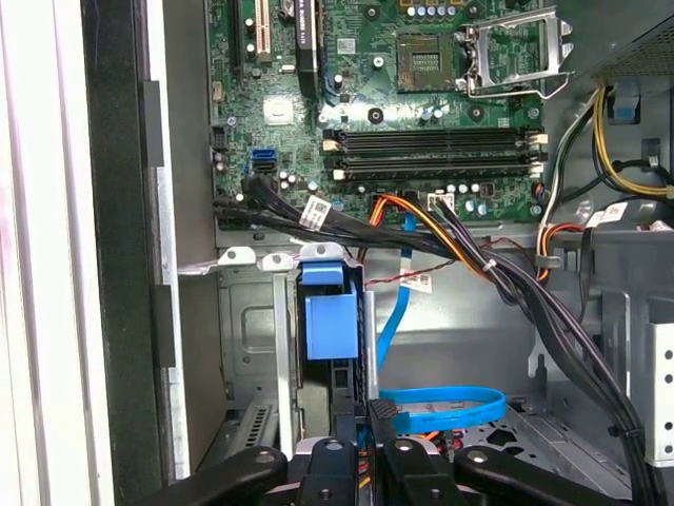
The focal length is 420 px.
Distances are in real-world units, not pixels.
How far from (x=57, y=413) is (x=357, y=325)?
118mm

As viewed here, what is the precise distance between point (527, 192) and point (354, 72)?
0.515 feet

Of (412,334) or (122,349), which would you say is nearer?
(122,349)

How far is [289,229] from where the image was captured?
0.829 ft

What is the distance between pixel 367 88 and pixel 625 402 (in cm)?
25.1

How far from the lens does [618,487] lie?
0.218 metres

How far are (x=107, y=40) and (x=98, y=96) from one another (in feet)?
0.066

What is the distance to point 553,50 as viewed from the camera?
28.6 cm

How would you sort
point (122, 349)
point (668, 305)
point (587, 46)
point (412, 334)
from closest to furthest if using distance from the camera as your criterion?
point (122, 349) → point (668, 305) → point (587, 46) → point (412, 334)

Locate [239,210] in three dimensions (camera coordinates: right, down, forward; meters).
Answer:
(-0.059, -0.030, 0.261)

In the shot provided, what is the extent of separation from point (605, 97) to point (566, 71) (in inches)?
1.55

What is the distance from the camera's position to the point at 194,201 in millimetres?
251

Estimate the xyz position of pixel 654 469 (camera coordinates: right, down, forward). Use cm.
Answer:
(15.0, 9.9, 19.4)

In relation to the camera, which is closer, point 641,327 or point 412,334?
point 641,327

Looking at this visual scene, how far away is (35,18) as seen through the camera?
14.5cm

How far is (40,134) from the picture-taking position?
147mm

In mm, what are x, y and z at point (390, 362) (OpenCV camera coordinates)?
(44, 83, 334)

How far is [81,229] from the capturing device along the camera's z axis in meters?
0.150

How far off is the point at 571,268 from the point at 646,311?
0.060m

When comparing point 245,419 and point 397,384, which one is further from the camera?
point 397,384

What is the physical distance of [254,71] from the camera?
29.9 centimetres

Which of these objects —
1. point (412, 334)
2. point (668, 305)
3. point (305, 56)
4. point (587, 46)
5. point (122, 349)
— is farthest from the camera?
point (412, 334)

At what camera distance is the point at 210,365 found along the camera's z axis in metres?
0.283
